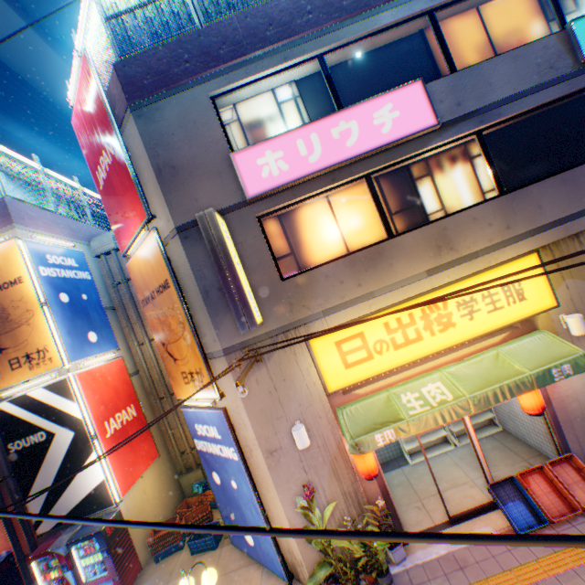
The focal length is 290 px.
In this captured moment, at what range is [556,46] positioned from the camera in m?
6.62

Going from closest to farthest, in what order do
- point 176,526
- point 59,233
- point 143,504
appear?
point 176,526
point 143,504
point 59,233

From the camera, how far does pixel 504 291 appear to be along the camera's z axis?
6711 millimetres

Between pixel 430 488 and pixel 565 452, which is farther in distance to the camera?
pixel 430 488

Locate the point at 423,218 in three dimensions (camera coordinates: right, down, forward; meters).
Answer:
(3.25, -1.85, 7.25)

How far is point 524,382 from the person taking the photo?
5848 millimetres

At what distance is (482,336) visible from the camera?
712cm

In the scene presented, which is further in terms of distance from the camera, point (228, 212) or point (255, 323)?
point (228, 212)

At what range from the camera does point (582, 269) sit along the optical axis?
685 cm

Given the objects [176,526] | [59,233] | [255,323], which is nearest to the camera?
[176,526]

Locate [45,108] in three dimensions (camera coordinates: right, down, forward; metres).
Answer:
(-18.17, -13.54, 21.50)

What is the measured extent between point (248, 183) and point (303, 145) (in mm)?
1483

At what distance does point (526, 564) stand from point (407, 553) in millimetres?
2249

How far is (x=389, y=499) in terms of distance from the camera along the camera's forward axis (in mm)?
6855

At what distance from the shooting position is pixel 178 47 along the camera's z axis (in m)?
6.71

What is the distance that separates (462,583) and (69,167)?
115ft

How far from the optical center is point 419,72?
7.32 m

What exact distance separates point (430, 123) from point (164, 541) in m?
14.1

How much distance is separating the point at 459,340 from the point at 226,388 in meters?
5.55

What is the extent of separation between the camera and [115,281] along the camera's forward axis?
1268 centimetres

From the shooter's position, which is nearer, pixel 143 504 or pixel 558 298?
pixel 558 298

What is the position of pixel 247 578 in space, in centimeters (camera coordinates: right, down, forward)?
(-117, 738, 755)

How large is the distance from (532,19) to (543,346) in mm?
8019
